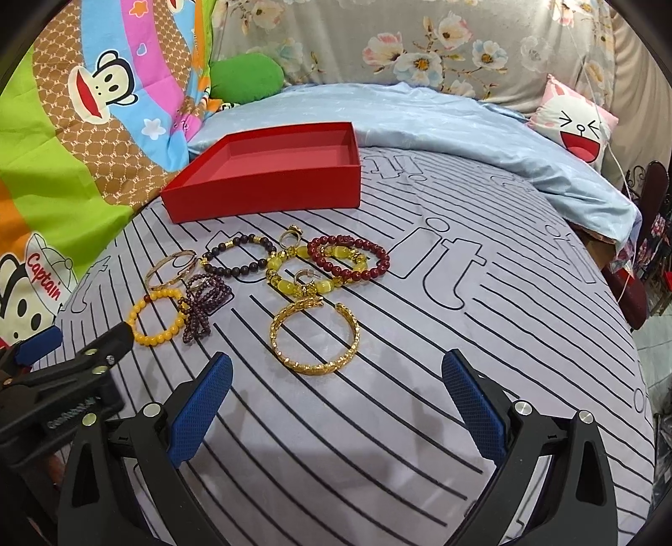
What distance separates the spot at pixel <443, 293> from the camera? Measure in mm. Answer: 191 millimeters
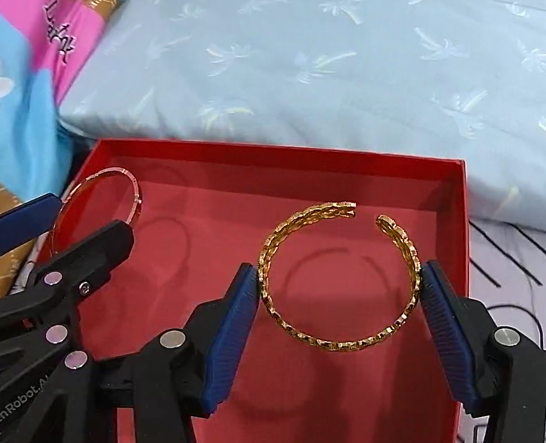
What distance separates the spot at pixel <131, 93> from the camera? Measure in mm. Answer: 265 millimeters
